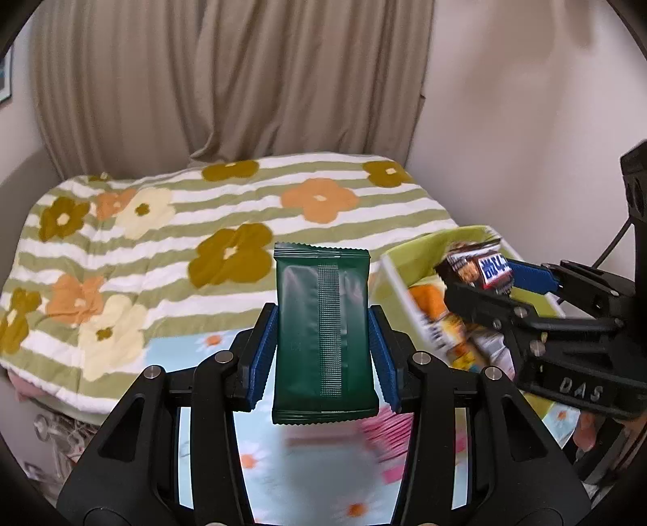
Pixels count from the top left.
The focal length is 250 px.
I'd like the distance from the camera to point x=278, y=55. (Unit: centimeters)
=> 90.7 cm from the camera.
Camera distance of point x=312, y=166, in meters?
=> Around 1.107 m.
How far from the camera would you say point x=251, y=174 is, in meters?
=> It's roughly 1.031 m from the lens.
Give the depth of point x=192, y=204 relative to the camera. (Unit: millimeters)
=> Somewhere near 877 mm.
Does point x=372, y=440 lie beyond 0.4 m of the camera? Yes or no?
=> No
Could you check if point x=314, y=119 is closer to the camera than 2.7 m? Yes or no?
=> Yes
